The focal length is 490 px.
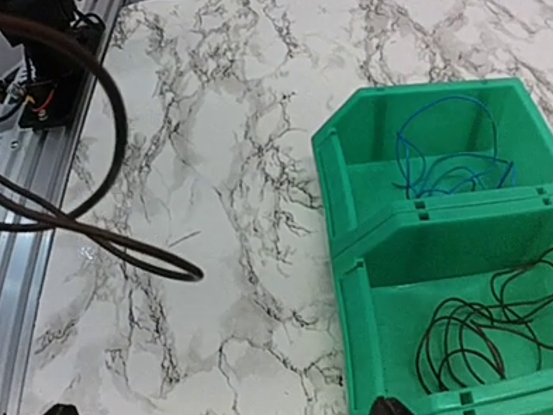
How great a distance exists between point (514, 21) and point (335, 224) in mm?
419

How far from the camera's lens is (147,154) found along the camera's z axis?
451mm

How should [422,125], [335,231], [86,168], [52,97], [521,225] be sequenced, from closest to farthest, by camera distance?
[521,225], [335,231], [422,125], [86,168], [52,97]

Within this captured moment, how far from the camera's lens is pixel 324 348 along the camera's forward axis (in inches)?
12.84

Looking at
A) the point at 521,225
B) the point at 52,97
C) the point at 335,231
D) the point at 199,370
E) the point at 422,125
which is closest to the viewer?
the point at 521,225

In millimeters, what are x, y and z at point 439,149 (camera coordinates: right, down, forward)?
(145, -49, 412)

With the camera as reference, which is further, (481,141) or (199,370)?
(481,141)

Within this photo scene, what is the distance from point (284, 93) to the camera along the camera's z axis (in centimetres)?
48.7

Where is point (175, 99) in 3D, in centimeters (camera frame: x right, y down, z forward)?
(-10.6, -11.4, 49.5)

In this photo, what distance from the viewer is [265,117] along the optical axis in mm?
467

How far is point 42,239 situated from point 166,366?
0.173m

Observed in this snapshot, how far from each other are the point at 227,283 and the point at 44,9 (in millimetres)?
340

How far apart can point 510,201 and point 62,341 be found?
33.3 centimetres

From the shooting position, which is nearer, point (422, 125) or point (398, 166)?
point (422, 125)

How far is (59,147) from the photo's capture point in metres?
0.471

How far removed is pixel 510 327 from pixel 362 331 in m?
0.122

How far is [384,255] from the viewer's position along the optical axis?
0.309 meters

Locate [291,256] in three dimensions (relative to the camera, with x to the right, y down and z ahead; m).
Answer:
(0.012, 0.038, 0.372)

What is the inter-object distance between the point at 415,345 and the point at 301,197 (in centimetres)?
15.5

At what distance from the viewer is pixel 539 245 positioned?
12.72 inches

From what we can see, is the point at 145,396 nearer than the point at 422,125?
Yes

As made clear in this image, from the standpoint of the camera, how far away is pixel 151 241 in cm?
38.9

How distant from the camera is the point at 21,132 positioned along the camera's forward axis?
49.0cm
